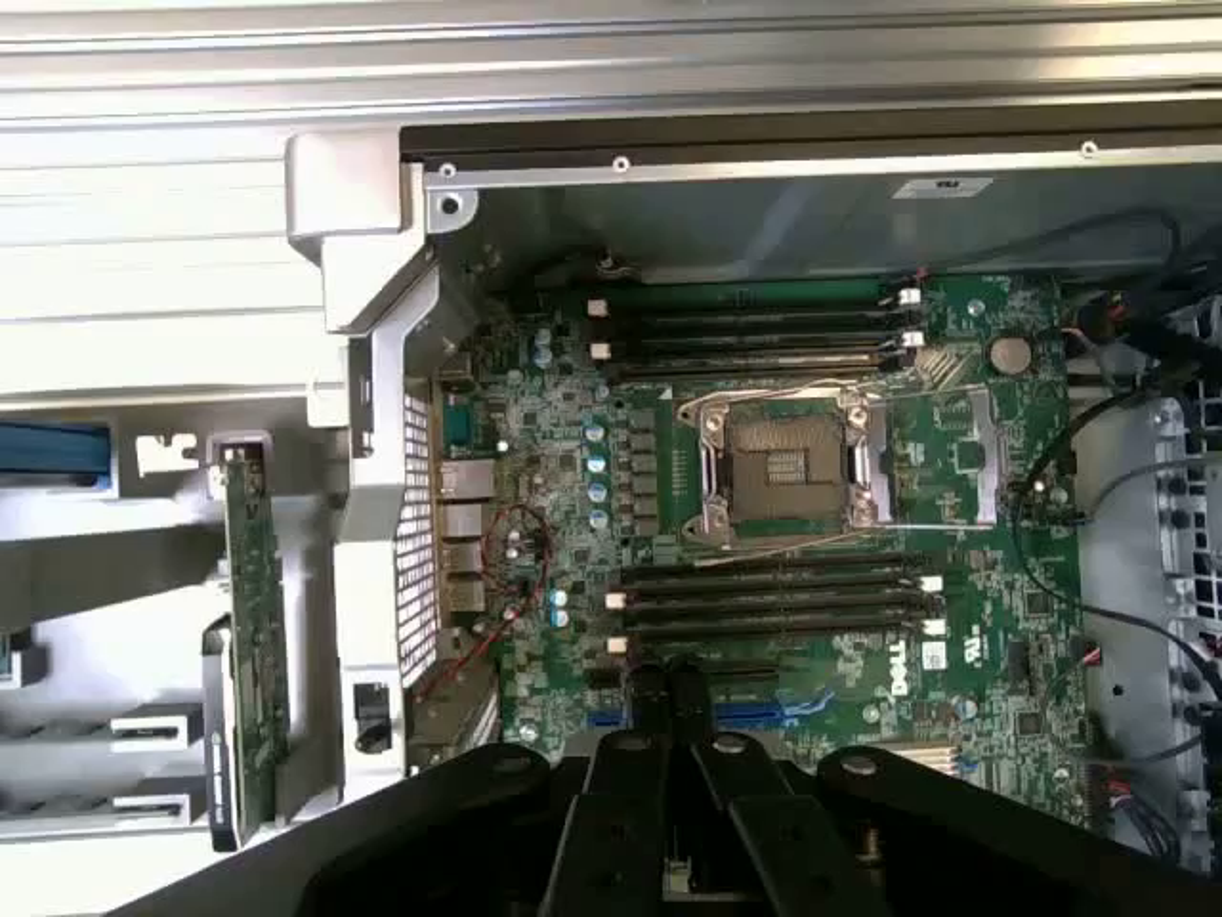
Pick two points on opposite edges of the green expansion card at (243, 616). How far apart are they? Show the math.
Real span ≈ 16.1 cm
Opposite edges: (239, 445), (249, 835)
Span in pixels = √((249 − 239)² + (835 − 445)²) = 390 px
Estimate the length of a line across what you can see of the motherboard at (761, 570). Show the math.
Real span ≈ 21.4 cm
Opposite edges: (754, 283), (766, 730)
Span in pixels = √((766 − 754)² + (730 − 283)²) = 447 px
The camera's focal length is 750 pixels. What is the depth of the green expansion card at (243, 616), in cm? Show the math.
Distance from the camera = focal length × real span ÷ span in pixels = 750 × 16.1 ÷ 390 = 31.0 cm
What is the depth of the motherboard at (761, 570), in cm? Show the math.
Distance from the camera = focal length × real span ÷ span in pixels = 750 × 21.4 ÷ 447 = 35.9 cm
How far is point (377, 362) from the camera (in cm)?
22.9
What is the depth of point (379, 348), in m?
0.229
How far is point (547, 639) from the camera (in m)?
0.361
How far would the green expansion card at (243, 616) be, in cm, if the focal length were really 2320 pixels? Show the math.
Distance from the camera = focal length × real span ÷ span in pixels = 2320 × 16.1 ÷ 390 = 95.8 cm
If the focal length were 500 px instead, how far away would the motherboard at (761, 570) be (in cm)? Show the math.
Distance from the camera = focal length × real span ÷ span in pixels = 500 × 21.4 ÷ 447 = 23.9 cm
